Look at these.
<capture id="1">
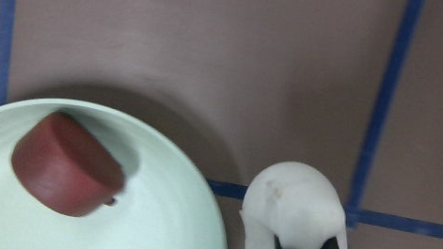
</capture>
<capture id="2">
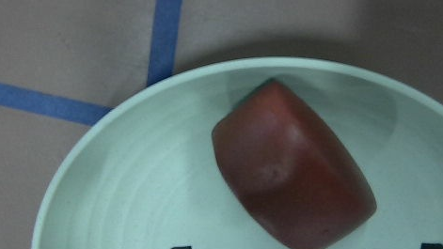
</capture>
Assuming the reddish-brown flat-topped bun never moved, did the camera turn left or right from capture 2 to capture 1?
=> Right
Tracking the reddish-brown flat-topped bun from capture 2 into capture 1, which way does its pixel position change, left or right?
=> Left
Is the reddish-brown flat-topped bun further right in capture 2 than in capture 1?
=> Yes
